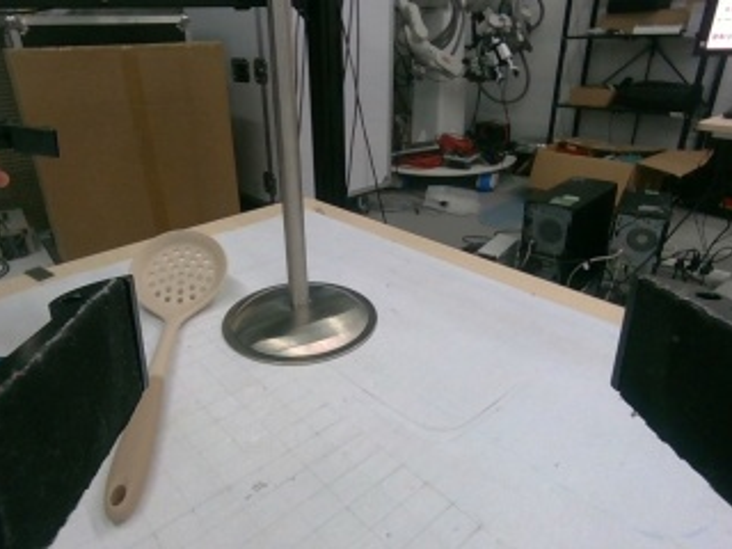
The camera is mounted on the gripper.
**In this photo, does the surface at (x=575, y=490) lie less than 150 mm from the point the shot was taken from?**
No.

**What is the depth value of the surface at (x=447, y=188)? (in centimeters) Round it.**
303 cm.

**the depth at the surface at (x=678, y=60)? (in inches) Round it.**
116 in.

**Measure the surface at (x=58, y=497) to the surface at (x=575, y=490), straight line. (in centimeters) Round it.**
30 cm.

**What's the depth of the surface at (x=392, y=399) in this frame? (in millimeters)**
371 mm.

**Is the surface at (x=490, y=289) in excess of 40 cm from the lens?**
Yes.

